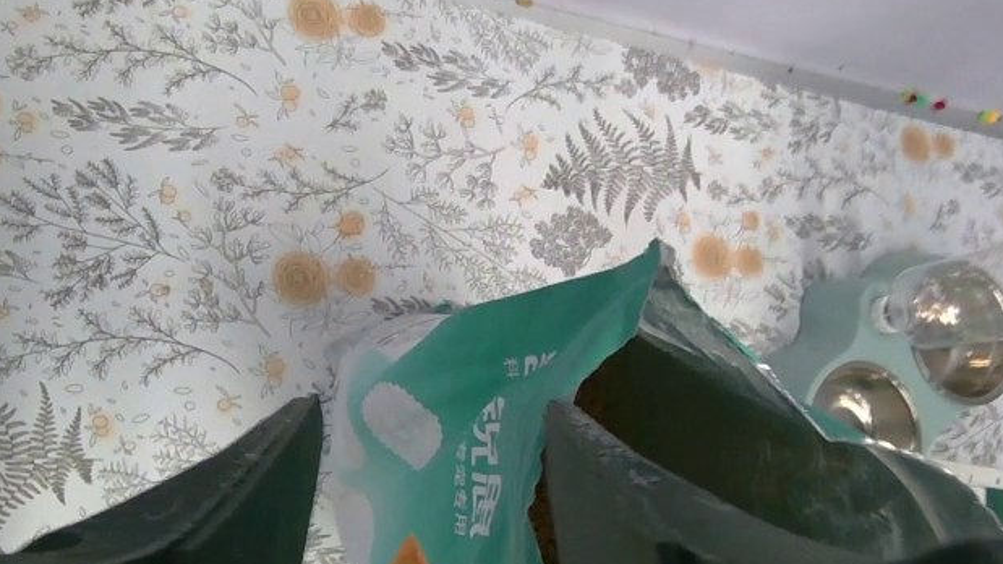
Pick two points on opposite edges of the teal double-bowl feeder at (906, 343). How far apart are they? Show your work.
Actual size ≈ 19.3 cm
Opposite edges: (809, 287), (997, 396)
Apparent size = sqrt((997 - 809)^2 + (396 - 287)^2) = 217 px
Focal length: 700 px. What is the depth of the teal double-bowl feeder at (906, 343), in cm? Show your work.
Depth = focal length * actual size / apparent size = 700 * 19.3 / 217 = 62.3 cm
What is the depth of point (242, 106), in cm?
50.4
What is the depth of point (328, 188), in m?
0.517
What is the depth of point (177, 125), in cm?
48.9
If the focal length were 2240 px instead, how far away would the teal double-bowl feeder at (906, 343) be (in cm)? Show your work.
Depth = focal length * actual size / apparent size = 2240 * 19.3 / 217 = 199.2 cm
